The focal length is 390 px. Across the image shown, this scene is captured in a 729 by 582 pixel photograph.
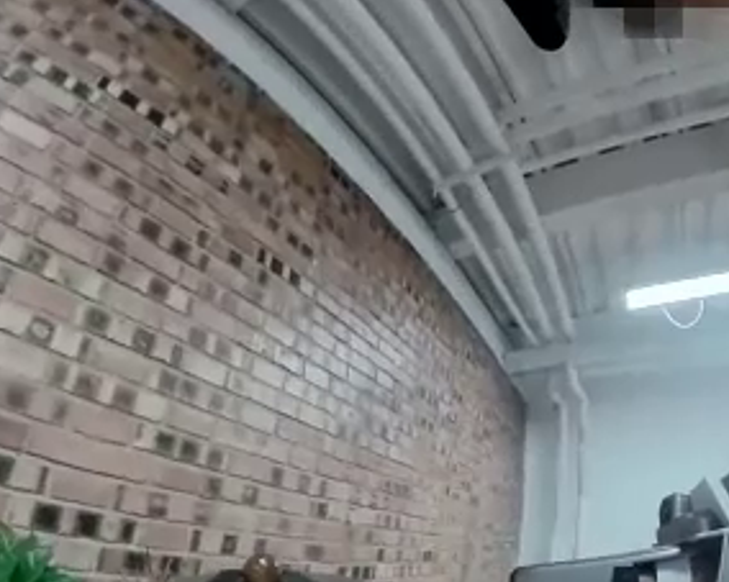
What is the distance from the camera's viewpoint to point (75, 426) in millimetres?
493

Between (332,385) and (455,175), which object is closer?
(332,385)

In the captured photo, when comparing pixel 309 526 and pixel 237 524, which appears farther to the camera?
pixel 309 526

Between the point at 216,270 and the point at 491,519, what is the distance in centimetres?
231.7

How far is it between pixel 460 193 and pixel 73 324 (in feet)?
5.79

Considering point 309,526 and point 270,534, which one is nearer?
point 270,534

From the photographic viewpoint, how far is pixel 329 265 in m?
1.27

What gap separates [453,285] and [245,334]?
158.6 cm

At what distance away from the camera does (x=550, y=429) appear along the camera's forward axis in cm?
332.7

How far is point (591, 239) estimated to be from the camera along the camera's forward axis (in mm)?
2592

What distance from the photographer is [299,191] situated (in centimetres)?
123.5

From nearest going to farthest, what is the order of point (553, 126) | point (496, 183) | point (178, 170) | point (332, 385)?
point (178, 170) < point (332, 385) < point (553, 126) < point (496, 183)

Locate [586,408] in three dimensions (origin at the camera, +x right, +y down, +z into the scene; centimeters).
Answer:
(189.4, 88.0, 311.3)

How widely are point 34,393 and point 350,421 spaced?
2.920 ft

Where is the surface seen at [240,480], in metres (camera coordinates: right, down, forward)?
(-0.262, 0.414, 0.748)

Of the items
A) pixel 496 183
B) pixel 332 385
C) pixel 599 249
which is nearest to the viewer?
pixel 332 385

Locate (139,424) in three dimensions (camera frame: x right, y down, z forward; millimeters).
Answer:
(-405, 233, 594)

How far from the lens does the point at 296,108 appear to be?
4.486ft

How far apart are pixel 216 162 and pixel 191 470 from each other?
0.76 m

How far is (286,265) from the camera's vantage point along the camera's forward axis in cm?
108.2

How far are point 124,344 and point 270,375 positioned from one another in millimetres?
385

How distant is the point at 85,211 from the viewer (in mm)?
626

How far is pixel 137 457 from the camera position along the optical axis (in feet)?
1.86
